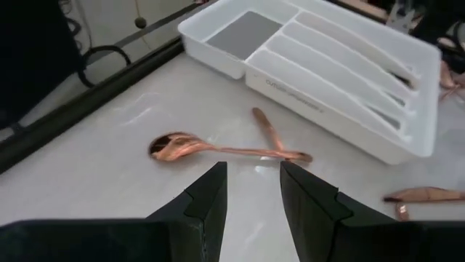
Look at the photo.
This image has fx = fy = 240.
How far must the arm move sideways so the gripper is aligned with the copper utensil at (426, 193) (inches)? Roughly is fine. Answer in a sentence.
Compared with the fingertips, the copper utensil at (426, 193) sits off to the side by 10 in to the right.
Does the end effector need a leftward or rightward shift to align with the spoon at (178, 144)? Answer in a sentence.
In this image, the spoon at (178, 144) sits on the gripper's left.
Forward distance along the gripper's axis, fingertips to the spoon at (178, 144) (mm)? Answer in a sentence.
Counting only the direction the gripper points, the spoon at (178, 144) is ahead of the jaw tips by 166 mm.
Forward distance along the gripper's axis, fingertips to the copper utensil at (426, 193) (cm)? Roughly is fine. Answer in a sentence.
For the fingertips to be even with the copper utensil at (426, 193), the arm must advance 16 cm.
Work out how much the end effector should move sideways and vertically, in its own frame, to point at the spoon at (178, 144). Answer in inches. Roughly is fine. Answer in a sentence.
It's 3 in to the left and 2 in down in the gripper's frame.
